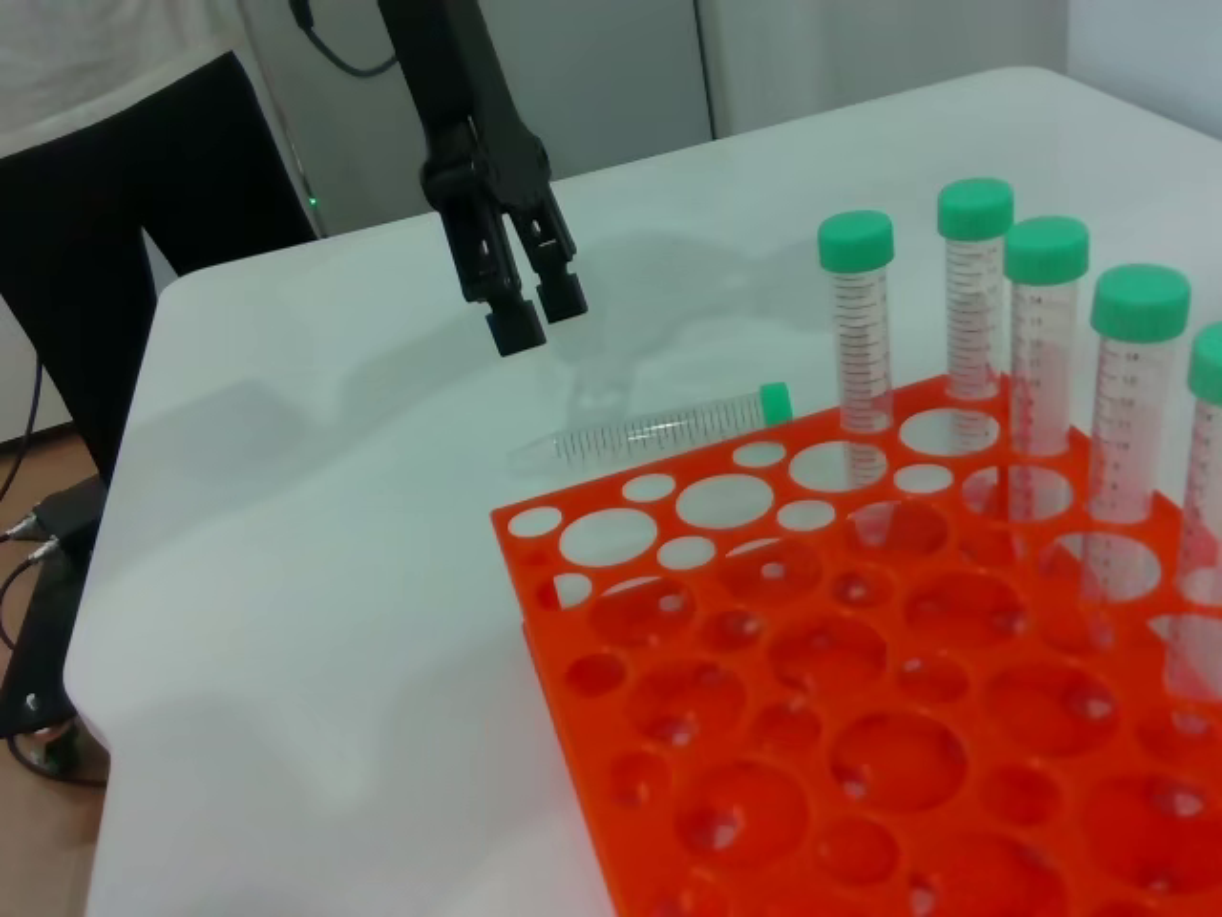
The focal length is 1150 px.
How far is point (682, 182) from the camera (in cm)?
76.4
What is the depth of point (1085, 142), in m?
0.72
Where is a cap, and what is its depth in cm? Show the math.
Location: (1045, 247)
Edges: (1046, 216), (1046, 283)
Apparent size = 283 - 216 = 67 px
True size ≈ 1.9 cm
Distance = focal length · true size / apparent size = 1150 · 1.9 / 67 = 32.6 cm
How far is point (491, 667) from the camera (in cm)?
40.5
